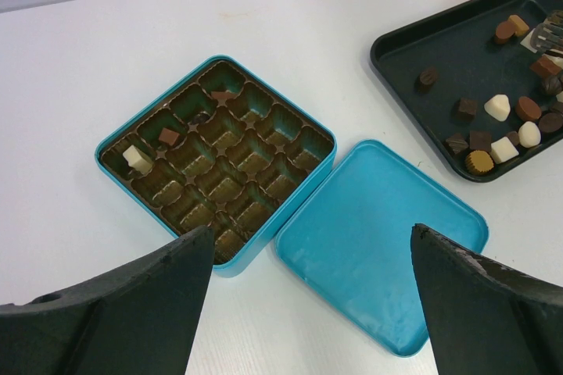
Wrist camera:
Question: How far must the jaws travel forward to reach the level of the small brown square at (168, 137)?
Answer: Approx. 19.2 centimetres.

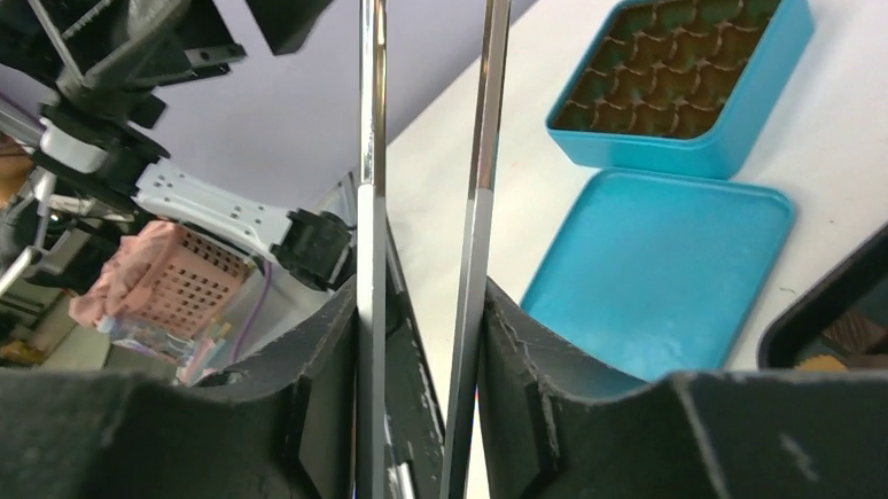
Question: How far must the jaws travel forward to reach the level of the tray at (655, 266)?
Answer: Approx. 15.7 centimetres.

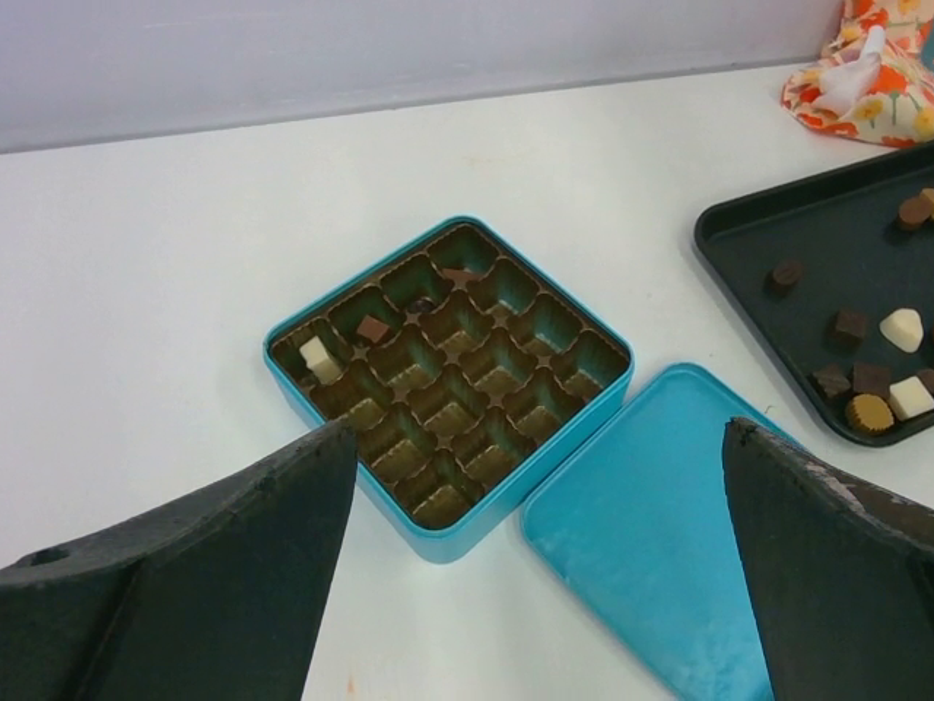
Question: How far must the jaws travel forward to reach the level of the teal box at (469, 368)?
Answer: Approx. 18.9 centimetres.

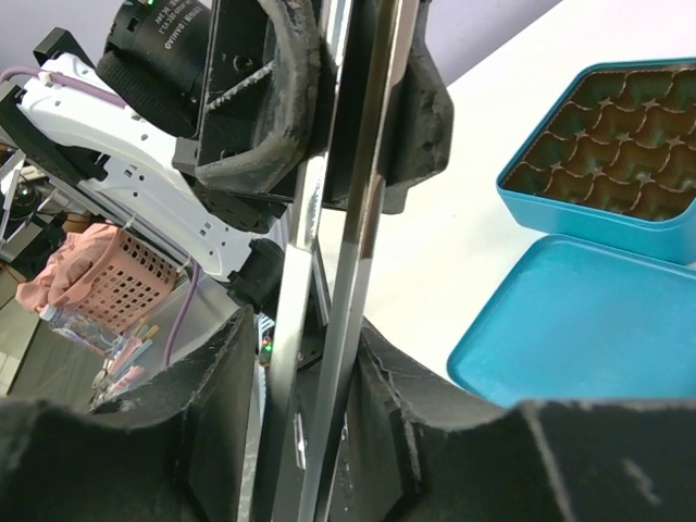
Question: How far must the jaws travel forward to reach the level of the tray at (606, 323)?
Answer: Approx. 13.1 centimetres.

